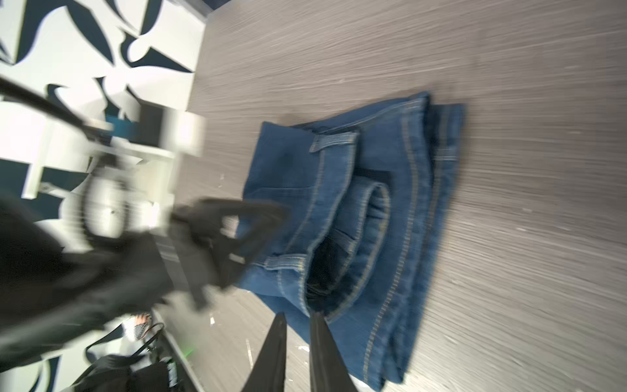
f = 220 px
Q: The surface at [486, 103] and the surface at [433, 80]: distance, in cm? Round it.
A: 5 cm
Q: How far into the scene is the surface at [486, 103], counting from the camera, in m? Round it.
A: 0.19 m
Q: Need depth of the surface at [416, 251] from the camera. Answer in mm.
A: 197 mm
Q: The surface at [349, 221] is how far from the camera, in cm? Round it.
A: 22 cm
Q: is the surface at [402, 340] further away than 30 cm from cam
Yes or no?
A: no
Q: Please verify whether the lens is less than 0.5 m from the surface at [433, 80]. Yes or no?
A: yes
